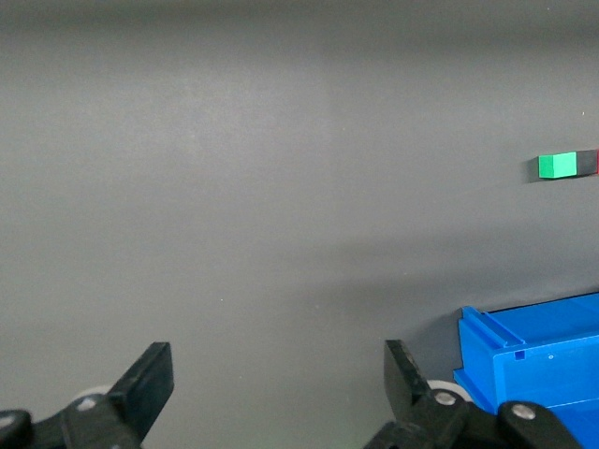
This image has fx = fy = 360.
**Question:** Quick sanity check: the green cube near (559,166) more than 20 centimetres out from the camera? (yes/no)
**Answer:** yes

**Question:** Quick sanity check: pixel (316,267) more than 37 centimetres out from the camera? (yes/no)
**Answer:** yes

**Question:** Quick sanity check: pixel (438,180) more than 90 centimetres out from the camera? (yes/no)
**Answer:** no

**Question:** Quick sanity check: pixel (574,284) more than 100 centimetres out from the camera? (yes/no)
**Answer:** no

**Question:** Quick sanity check: pixel (356,335) more than 30 centimetres out from the camera? (yes/no)
**Answer:** yes

